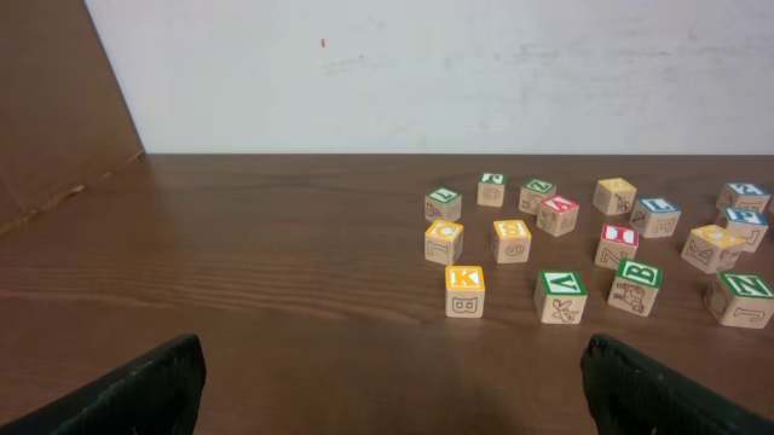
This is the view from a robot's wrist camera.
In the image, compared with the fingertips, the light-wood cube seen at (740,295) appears higher.
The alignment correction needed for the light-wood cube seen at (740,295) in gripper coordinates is 25.8 cm right and 10.5 cm down.
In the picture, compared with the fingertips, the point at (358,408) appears lower.
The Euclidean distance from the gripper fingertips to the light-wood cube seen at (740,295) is 32.2 cm.
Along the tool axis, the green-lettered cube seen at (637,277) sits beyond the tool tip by 18.6 cm.
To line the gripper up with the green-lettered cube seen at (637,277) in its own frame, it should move 19.6 cm right and 10.5 cm down.
